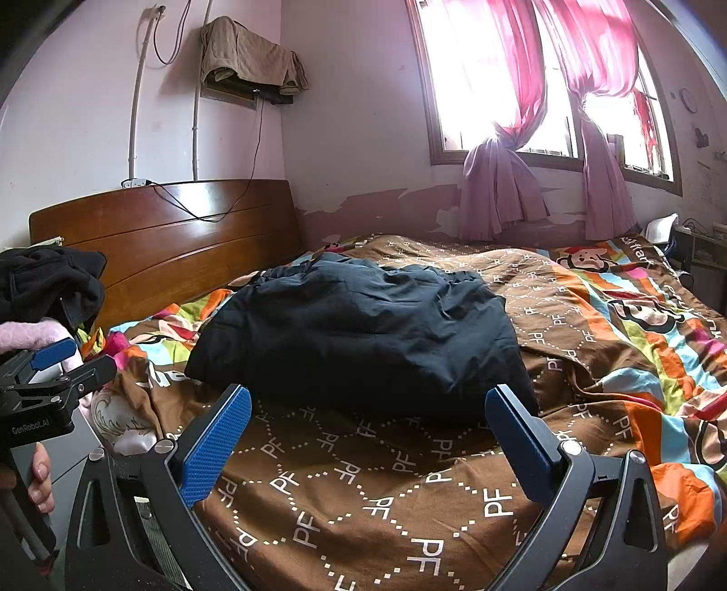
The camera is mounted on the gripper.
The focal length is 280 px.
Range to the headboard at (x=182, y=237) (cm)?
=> Roughly 90.1 cm from the viewpoint.
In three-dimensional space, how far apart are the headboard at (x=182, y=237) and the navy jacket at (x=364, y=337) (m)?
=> Straight line: 0.949 m.
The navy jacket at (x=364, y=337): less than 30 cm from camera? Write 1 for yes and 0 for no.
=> 0
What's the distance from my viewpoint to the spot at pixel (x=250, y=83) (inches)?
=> The spot at pixel (x=250, y=83) sits about 43.0 in away.
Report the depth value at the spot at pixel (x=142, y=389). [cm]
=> I'd say 31.5 cm.
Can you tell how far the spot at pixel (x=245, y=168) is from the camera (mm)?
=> Around 1314 mm.
